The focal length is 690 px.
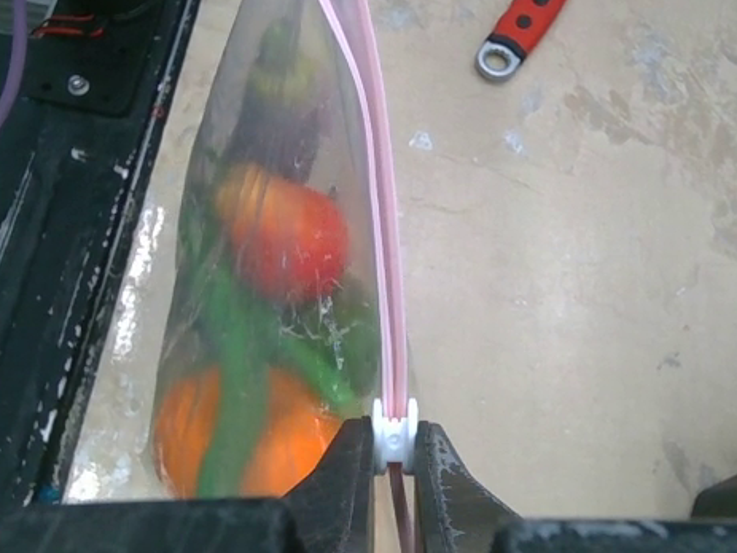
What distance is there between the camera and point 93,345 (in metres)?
0.436

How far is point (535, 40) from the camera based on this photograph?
0.528 m

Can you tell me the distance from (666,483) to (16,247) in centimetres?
44.0

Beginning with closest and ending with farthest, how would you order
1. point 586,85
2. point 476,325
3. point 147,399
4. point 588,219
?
1. point 147,399
2. point 476,325
3. point 588,219
4. point 586,85

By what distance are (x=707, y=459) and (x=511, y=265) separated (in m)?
0.181

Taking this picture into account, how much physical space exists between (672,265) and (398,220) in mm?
201

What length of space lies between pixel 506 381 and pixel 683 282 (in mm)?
154

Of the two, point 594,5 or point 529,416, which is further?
point 594,5

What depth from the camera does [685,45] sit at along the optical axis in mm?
555

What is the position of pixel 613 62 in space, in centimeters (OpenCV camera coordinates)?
(19.8, -17.2, 54.1)

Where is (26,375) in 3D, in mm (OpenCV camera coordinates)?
(-203, 59, 423)

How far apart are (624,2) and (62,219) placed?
18.44 inches

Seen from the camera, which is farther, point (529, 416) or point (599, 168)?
point (599, 168)

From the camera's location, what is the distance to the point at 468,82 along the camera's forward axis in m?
0.523

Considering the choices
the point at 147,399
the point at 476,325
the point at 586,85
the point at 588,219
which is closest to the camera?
the point at 147,399

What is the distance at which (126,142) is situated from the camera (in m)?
0.479

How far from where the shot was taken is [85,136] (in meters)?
0.477

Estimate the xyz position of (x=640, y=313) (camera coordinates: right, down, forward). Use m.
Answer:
(0.191, 0.026, 0.473)

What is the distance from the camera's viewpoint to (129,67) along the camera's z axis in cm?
49.1

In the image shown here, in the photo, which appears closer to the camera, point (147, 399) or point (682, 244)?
point (147, 399)

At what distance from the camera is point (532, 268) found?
1.566 ft

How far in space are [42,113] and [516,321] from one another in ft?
1.152

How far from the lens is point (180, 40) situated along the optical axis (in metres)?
0.510
